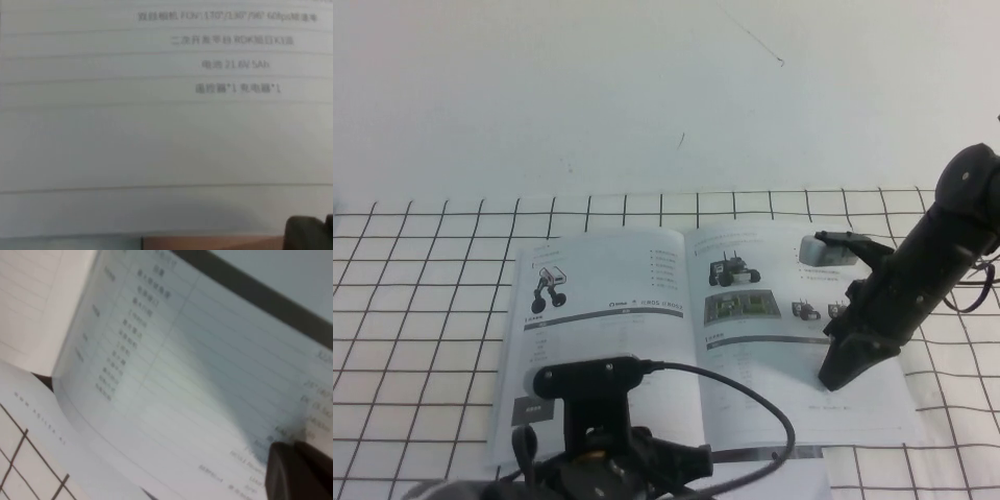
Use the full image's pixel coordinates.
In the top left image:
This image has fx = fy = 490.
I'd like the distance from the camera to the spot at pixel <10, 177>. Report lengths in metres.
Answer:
0.135 m
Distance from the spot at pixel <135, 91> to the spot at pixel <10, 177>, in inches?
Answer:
1.7 in
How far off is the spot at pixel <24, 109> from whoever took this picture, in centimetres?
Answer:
14.2 cm
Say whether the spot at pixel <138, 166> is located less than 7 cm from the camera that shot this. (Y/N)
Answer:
N
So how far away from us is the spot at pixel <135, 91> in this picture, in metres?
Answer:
0.146 m
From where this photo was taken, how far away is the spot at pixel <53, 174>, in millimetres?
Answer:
136 mm
